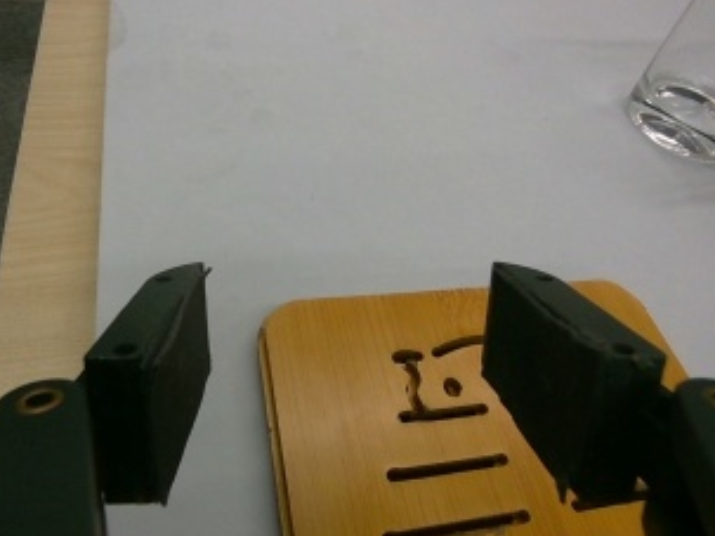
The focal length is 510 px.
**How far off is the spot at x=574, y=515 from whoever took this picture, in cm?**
Approx. 14.7 cm.

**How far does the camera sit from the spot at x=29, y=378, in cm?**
Approx. 16.3 cm.

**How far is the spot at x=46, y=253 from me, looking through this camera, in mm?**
Approx. 192 mm.

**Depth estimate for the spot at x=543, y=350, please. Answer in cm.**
Approx. 7.7 cm.

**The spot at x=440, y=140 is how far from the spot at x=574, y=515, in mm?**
Approx. 172 mm.

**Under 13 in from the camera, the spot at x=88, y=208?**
Yep.

